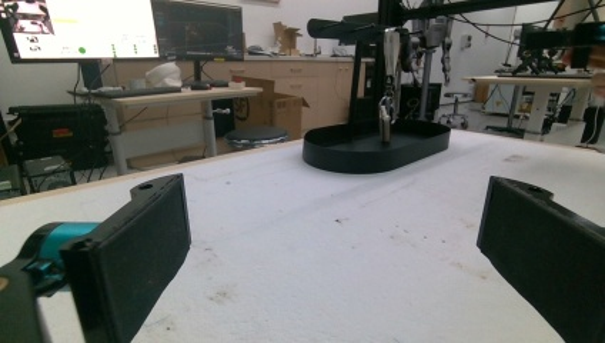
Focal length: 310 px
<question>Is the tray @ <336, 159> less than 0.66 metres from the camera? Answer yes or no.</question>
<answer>yes</answer>
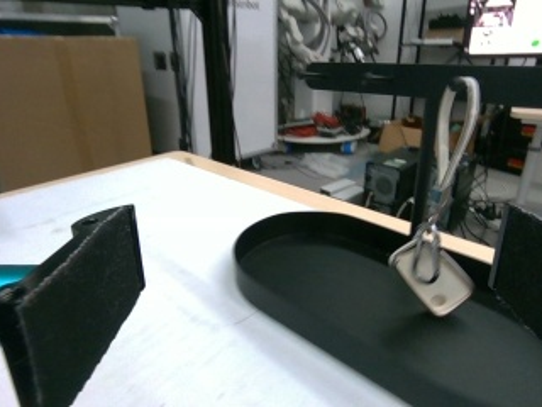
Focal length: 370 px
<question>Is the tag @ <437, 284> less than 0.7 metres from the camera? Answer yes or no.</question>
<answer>yes</answer>
